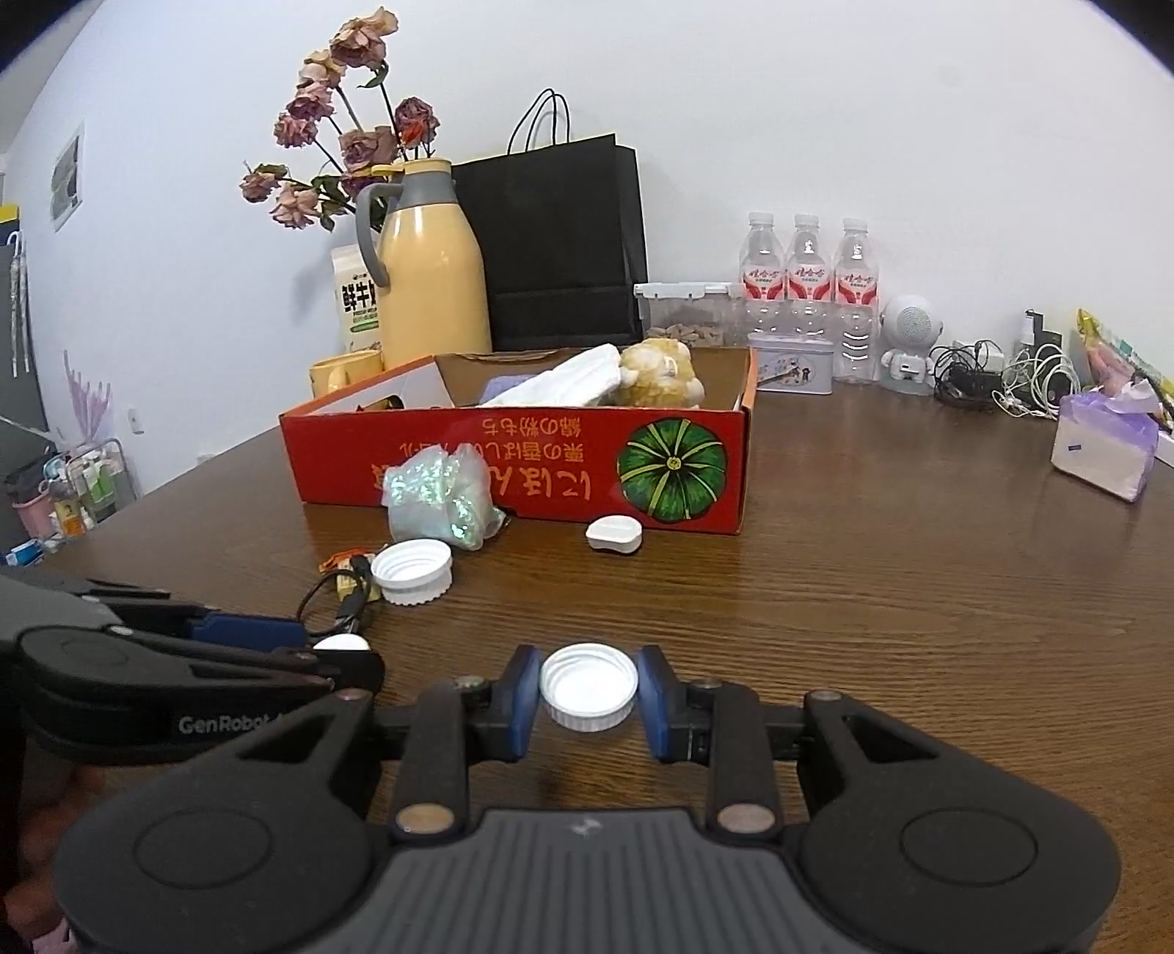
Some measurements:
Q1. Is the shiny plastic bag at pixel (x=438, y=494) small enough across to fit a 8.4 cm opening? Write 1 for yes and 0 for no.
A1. 1

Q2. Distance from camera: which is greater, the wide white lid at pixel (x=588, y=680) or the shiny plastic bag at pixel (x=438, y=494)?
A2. The shiny plastic bag.

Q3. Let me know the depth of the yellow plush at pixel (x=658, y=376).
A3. 32.6 cm.

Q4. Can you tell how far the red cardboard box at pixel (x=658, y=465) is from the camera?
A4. 28.5 cm.

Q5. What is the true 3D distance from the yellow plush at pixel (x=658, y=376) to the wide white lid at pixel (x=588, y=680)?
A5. 23.7 cm.

